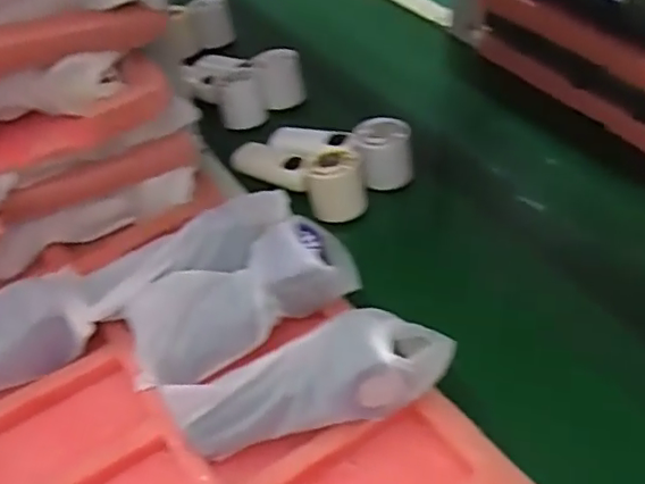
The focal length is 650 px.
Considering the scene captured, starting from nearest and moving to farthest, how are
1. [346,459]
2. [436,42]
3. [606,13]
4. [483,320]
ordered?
[346,459]
[483,320]
[606,13]
[436,42]

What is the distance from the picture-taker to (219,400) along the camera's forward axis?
1.420 ft

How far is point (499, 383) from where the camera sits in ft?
1.86

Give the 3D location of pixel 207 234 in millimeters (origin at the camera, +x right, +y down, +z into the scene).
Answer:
(-94, -6, 534)

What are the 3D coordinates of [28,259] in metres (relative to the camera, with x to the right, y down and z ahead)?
(-0.277, 0.017, 0.614)

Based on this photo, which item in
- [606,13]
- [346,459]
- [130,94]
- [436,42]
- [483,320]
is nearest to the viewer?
[346,459]

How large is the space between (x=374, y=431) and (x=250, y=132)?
45.3 cm

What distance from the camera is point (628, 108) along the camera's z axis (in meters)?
0.73

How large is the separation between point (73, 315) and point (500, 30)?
2.044 feet

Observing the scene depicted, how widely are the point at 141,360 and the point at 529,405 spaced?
1.054ft

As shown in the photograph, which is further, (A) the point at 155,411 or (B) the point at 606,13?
(B) the point at 606,13

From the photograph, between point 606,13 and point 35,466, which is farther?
point 606,13

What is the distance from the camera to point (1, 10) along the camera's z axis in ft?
1.64

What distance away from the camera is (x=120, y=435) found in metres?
0.46

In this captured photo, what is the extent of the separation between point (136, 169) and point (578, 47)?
19.15 inches

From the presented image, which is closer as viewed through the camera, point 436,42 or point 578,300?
point 578,300

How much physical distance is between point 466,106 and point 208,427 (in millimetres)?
563

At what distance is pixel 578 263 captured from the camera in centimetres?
60.2

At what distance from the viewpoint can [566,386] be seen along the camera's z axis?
550 mm

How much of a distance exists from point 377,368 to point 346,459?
0.07 metres

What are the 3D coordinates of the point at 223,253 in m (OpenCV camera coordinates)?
(-0.081, 0.010, 0.532)

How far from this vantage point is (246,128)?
2.569ft

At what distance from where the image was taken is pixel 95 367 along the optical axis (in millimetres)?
500
